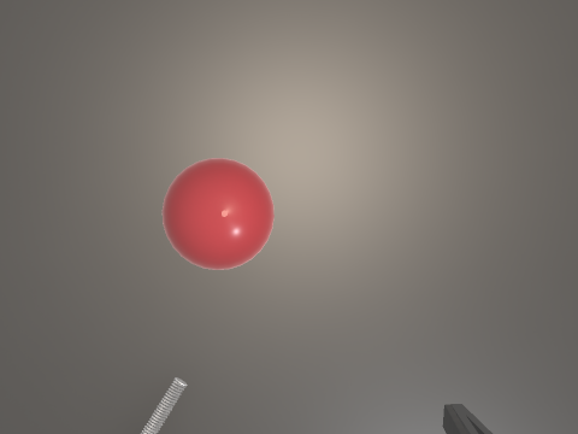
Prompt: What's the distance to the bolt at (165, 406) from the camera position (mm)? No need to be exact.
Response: ~248 millimeters.

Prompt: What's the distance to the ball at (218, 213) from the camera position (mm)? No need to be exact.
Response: ~219 millimeters.

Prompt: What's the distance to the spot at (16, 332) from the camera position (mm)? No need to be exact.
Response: ~245 millimeters.

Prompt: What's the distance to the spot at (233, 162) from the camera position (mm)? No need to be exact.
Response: ~233 millimeters.

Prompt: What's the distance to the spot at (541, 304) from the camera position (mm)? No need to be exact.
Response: ~292 millimeters.

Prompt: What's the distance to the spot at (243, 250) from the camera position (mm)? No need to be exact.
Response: ~227 millimeters.

